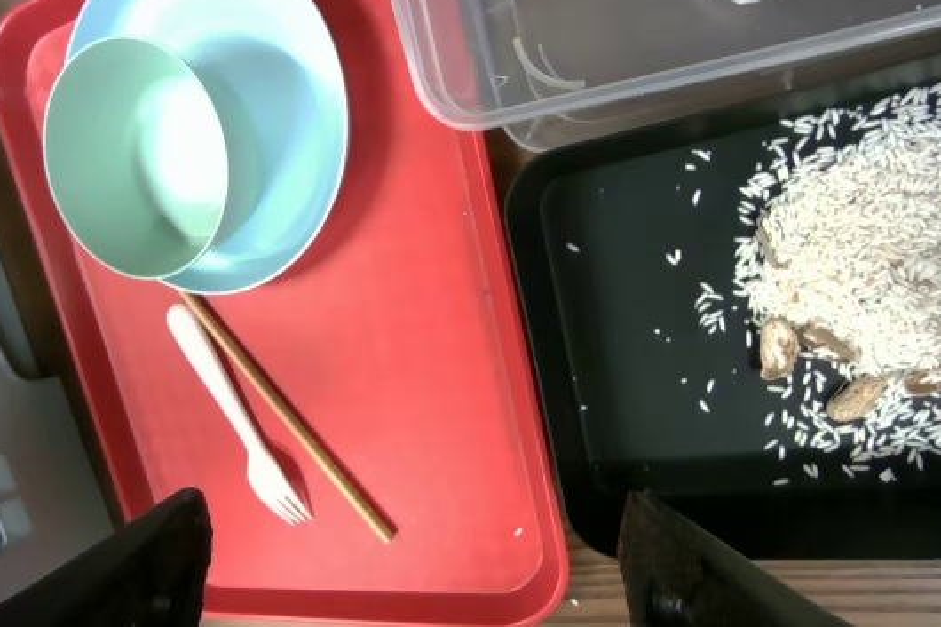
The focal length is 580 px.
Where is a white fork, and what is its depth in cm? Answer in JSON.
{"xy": [270, 485], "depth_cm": 35.5}
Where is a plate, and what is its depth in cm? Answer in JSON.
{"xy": [247, 32], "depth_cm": 29.9}
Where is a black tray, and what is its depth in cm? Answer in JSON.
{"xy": [599, 198], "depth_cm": 26.5}
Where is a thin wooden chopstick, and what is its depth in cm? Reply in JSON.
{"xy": [215, 331], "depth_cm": 34.7}
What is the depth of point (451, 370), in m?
0.309
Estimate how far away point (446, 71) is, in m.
0.192
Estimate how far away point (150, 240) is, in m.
0.330
